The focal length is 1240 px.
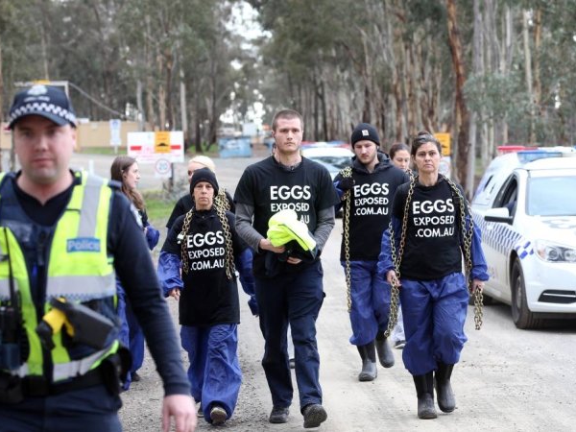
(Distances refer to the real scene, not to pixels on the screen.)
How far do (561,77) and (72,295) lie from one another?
34692mm

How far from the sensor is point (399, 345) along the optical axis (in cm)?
1167

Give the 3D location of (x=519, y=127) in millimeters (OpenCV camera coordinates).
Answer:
(6662, -2552, 35698)

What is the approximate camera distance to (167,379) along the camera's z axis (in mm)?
4128

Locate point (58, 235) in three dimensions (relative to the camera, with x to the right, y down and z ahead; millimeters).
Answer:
(-738, 63, 3987)

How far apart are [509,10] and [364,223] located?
31.7 meters

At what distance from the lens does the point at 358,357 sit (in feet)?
36.5

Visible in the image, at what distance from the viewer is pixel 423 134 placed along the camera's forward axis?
8814mm

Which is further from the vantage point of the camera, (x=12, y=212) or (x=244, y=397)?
(x=244, y=397)

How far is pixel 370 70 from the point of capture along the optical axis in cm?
6332

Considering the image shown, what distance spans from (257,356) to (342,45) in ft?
181

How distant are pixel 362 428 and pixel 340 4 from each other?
47.9 meters

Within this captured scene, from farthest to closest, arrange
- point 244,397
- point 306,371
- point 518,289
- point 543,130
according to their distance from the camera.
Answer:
point 543,130, point 518,289, point 244,397, point 306,371

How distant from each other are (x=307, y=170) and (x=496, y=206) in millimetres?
6677

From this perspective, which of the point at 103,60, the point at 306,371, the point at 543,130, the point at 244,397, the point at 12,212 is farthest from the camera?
the point at 103,60

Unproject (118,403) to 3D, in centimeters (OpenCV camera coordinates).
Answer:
(-57, 63, 414)

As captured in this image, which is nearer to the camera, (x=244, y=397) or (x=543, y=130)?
(x=244, y=397)

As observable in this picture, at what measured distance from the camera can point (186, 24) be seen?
51306mm

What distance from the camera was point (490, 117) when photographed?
32.8m

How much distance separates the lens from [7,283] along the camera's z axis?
3.97 m

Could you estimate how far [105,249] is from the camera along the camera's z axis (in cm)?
407

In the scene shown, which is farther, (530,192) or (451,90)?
(451,90)

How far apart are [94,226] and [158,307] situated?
377mm
